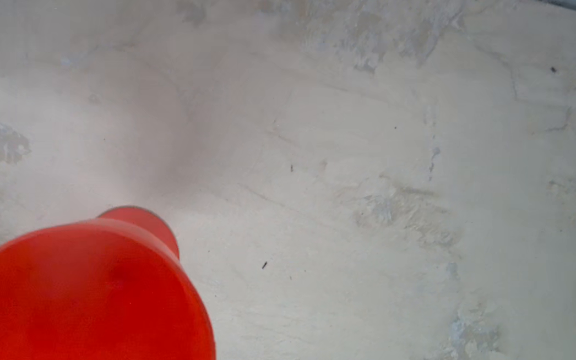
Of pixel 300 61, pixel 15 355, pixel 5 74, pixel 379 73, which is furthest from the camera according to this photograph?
pixel 379 73

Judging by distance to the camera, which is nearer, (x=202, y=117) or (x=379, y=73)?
(x=202, y=117)

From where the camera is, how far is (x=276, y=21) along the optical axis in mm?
297

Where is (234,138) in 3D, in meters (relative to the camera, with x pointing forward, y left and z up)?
(0.282, 0.042, 0.029)

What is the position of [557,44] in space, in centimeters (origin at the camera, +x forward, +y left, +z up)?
(37.2, -20.4, 9.9)

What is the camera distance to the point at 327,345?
0.984ft

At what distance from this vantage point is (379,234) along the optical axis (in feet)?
1.039

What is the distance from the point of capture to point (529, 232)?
359 mm

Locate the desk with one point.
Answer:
[351,161]

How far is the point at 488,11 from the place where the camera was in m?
0.355

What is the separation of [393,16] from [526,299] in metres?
0.236

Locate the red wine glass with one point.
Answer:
[64,327]

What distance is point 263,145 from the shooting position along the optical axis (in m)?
0.289

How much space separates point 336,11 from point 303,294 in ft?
0.670

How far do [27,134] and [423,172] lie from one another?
30.2cm

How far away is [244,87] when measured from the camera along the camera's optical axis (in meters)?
0.286

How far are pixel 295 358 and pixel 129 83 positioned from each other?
231 mm

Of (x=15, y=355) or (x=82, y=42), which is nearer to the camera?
(x=15, y=355)

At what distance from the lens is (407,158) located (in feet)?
1.071
